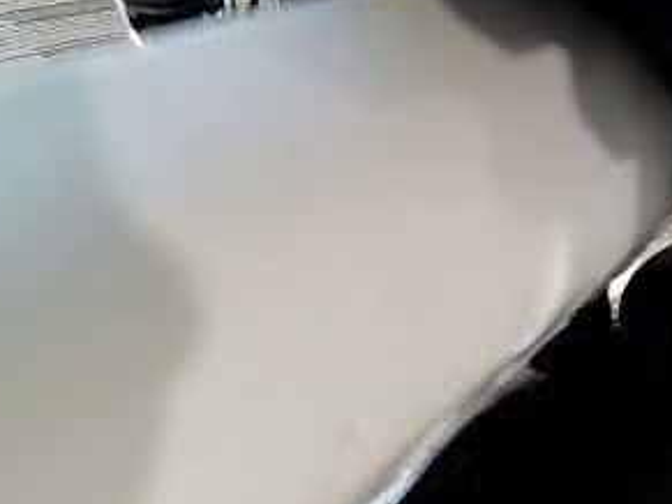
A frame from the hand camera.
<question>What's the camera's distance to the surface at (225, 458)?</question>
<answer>0.050 m.</answer>
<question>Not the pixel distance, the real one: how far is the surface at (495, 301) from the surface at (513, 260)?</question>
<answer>0.004 m.</answer>
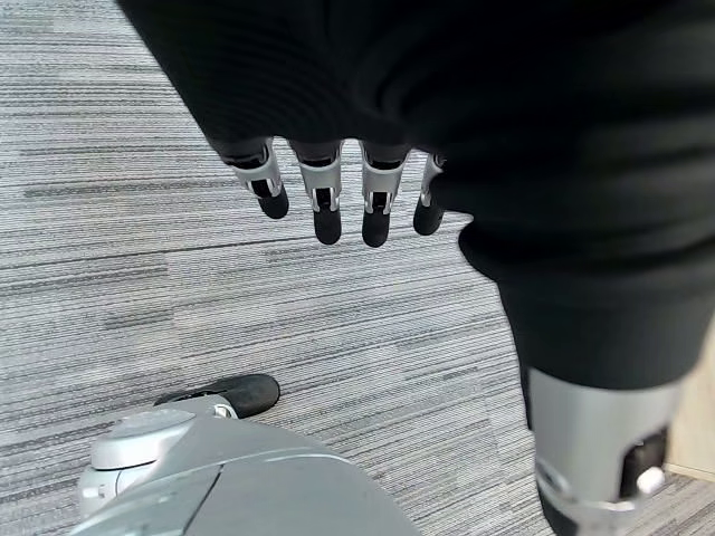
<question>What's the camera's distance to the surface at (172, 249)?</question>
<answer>0.527 m.</answer>
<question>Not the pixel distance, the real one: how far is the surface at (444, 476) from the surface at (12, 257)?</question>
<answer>0.741 m.</answer>
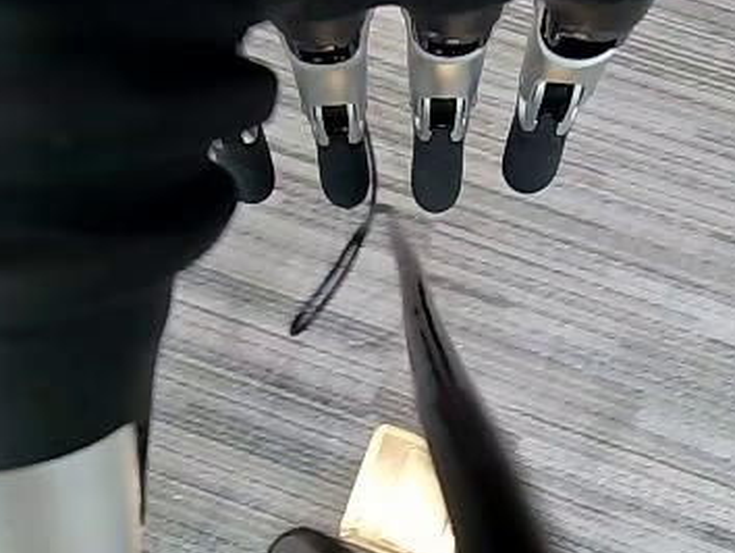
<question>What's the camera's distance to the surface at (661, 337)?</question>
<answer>0.596 m.</answer>
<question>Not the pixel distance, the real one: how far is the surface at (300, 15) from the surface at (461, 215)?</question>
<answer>0.549 m.</answer>
